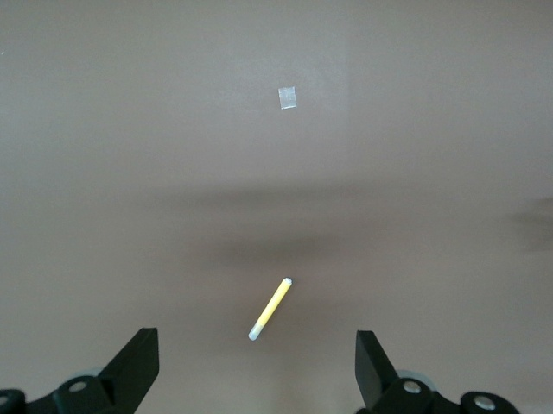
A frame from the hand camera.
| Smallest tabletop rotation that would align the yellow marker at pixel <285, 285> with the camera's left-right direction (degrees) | 60 |
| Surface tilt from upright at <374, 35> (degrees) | 90 |
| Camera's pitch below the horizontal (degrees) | 77 |
